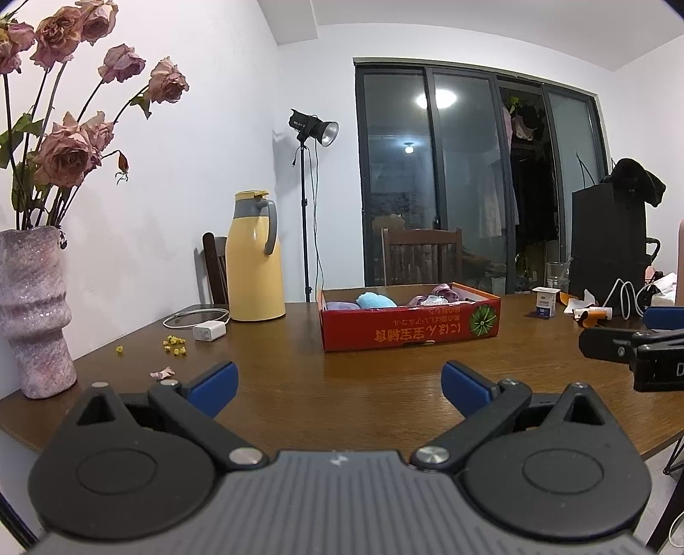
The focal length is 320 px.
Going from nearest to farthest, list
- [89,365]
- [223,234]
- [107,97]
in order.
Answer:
[89,365], [107,97], [223,234]

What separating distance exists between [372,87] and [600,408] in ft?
8.703

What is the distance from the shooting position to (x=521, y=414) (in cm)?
8.1

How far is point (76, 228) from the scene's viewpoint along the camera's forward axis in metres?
0.463

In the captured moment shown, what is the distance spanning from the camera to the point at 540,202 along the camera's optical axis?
263.6 centimetres

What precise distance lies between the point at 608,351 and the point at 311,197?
7.111 ft

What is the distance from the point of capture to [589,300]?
0.657 meters

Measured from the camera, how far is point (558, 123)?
2.049 meters

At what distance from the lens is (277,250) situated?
0.753 meters

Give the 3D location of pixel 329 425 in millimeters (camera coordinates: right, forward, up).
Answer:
(-11, 303, -143)

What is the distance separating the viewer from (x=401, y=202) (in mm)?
2305

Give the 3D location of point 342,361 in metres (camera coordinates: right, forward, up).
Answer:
(0.002, 0.481, -0.117)

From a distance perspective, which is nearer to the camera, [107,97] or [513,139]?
[107,97]

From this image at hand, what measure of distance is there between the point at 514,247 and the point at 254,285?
2.207 metres

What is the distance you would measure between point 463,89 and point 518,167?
1.020 m

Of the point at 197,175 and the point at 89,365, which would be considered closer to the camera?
the point at 89,365

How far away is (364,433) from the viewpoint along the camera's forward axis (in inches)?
11.34

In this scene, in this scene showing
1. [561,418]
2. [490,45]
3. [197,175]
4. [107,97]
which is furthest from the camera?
[490,45]

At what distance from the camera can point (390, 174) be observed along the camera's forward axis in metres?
2.277

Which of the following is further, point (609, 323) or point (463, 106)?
point (463, 106)

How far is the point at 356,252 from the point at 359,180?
516 millimetres

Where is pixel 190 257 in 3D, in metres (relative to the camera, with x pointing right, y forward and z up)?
(-0.501, 0.980, 0.095)

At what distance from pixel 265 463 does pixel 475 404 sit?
0.265 ft
